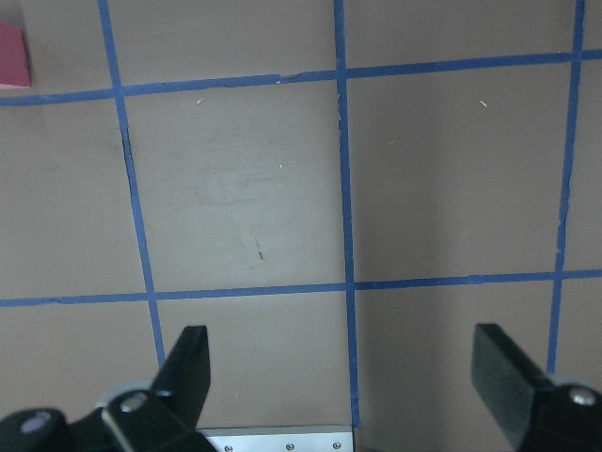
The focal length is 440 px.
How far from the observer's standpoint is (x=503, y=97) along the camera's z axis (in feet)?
1.505

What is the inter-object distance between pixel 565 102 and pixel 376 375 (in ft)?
1.237

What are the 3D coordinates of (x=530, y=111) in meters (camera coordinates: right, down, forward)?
(0.233, -0.119, 0.462)

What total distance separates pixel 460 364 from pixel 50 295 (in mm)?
511

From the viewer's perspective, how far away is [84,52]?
46.2 centimetres

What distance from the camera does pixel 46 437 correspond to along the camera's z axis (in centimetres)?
8.9

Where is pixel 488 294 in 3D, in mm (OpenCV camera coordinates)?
(211, 82, 517)

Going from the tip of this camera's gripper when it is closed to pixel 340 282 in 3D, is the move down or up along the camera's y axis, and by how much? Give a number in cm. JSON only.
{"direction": "down", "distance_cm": 3.0}

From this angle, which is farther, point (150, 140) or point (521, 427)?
point (150, 140)

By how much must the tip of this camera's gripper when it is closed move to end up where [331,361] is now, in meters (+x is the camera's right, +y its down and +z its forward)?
(0.017, 0.131, 0.388)

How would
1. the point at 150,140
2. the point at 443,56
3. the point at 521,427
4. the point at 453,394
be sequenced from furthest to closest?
the point at 453,394 > the point at 150,140 > the point at 443,56 > the point at 521,427

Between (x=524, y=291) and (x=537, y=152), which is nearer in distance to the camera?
(x=537, y=152)

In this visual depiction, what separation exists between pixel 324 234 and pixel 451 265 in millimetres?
152

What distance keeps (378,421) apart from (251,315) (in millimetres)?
217

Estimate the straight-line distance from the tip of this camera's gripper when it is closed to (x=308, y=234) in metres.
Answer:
0.348

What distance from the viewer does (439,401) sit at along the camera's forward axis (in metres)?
0.557

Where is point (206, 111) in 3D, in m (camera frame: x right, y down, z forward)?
(-0.110, -0.122, 0.474)

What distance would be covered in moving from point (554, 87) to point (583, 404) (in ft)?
1.473

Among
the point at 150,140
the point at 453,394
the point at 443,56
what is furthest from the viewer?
the point at 453,394

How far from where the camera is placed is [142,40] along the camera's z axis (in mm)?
457

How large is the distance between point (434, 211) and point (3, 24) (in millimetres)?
486

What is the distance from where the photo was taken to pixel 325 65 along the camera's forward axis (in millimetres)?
457

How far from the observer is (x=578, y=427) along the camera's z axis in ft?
0.279

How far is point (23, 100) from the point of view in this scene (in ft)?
1.568

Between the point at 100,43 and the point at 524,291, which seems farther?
the point at 524,291

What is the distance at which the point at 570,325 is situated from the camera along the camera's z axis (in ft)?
1.717

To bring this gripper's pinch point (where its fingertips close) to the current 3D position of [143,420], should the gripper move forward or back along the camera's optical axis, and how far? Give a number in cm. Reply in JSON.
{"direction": "back", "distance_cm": 6.7}
